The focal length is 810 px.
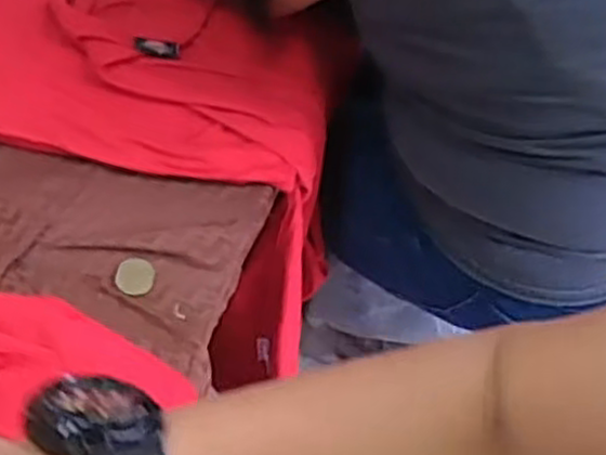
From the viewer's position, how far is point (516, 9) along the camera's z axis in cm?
57.1

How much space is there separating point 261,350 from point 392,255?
166mm

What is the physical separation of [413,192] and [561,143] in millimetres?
150

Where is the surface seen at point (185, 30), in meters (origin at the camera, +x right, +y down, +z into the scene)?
(-0.110, -0.185, 0.743)

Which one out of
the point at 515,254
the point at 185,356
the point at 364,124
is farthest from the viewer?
the point at 364,124

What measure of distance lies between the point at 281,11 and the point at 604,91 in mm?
293

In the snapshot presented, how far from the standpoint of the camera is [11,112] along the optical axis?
635 mm

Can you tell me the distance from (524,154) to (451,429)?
0.360 meters

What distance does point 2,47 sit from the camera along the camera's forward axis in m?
0.696

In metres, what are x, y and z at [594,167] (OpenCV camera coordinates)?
(0.228, -0.049, 0.660)

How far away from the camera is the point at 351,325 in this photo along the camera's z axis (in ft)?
3.942

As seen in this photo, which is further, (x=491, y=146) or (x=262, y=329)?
(x=262, y=329)

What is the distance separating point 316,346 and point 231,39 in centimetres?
67.1

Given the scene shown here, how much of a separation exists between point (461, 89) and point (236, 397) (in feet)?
1.229

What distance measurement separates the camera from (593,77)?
59.8cm

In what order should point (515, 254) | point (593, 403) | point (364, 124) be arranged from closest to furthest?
point (593, 403) → point (515, 254) → point (364, 124)

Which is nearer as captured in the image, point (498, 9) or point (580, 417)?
point (580, 417)

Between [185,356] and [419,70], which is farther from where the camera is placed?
[419,70]

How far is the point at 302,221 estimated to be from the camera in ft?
2.378

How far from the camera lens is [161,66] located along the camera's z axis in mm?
703

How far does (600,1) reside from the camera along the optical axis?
585 mm

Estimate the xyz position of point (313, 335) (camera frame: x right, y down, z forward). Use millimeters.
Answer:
(14, 168, 1304)

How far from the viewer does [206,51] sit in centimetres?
73.0
